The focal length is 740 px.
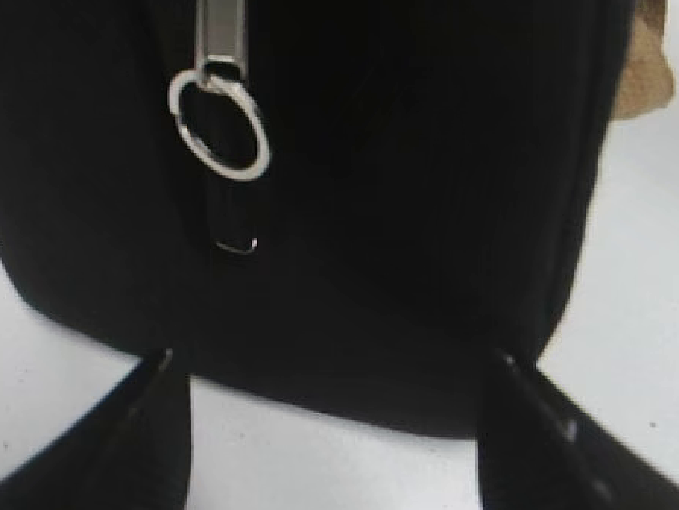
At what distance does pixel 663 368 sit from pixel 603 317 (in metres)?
0.020

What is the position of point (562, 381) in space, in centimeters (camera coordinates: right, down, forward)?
(6.3, 3.5, 21.4)

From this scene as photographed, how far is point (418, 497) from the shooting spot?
8.02 inches

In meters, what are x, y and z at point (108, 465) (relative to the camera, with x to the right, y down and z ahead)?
(-0.026, 0.023, 0.085)

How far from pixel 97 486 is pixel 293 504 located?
130 millimetres

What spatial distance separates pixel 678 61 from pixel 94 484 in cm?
24.3

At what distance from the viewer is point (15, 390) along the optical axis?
0.712ft

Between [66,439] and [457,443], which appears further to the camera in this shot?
[457,443]

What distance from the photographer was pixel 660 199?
236mm

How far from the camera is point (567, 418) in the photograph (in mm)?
96

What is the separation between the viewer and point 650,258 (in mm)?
228

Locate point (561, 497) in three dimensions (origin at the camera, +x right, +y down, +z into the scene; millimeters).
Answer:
(24, 27, 85)

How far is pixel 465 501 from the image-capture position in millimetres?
203

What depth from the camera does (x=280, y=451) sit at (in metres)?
0.209

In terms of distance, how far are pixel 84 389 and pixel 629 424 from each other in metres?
0.153

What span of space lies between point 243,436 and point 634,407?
4.24 inches

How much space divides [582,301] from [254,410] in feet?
0.330

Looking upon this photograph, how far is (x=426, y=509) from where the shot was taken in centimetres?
20.2

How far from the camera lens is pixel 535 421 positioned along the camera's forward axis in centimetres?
9.5

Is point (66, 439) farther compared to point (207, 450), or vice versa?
point (207, 450)
